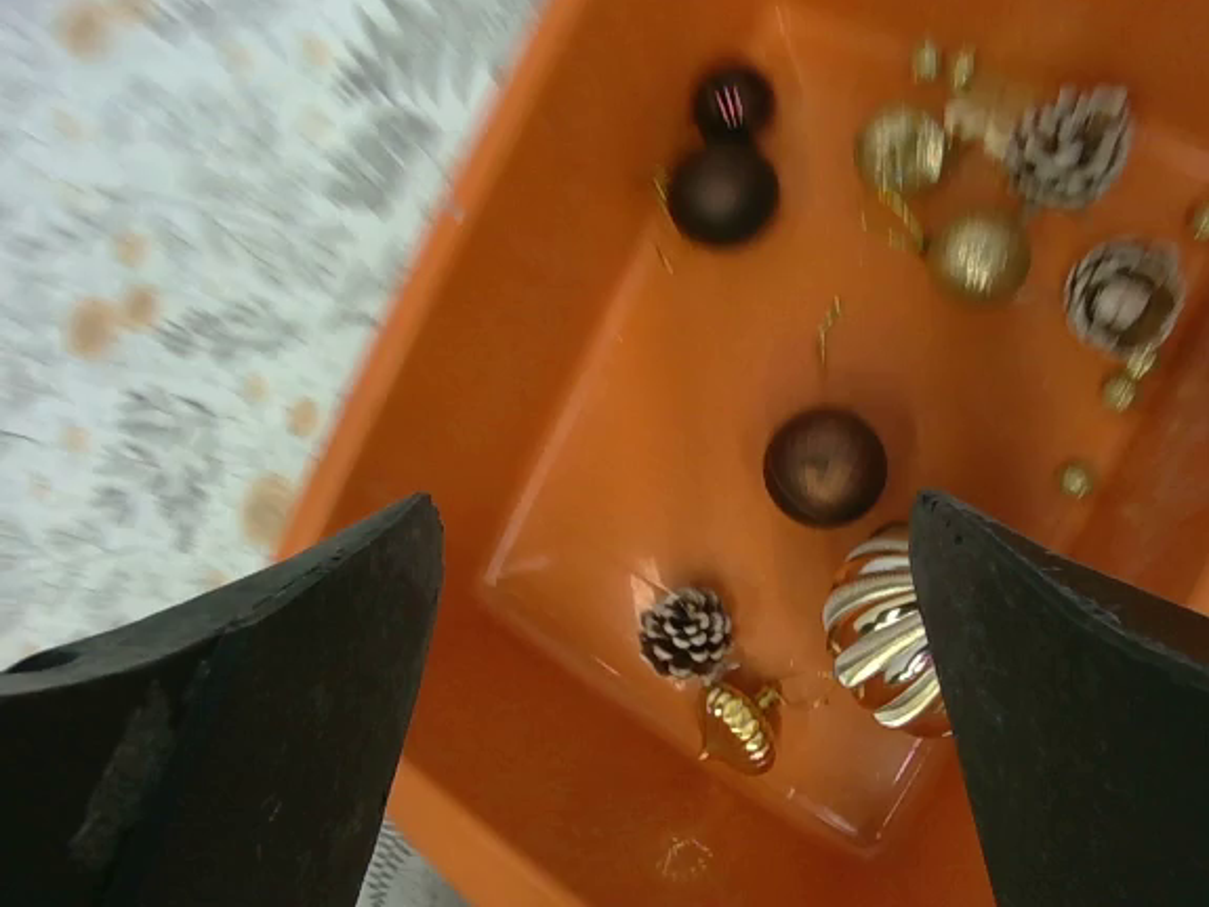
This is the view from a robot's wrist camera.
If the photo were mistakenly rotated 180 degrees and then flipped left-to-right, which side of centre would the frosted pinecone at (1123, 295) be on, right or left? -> right
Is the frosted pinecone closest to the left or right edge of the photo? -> right
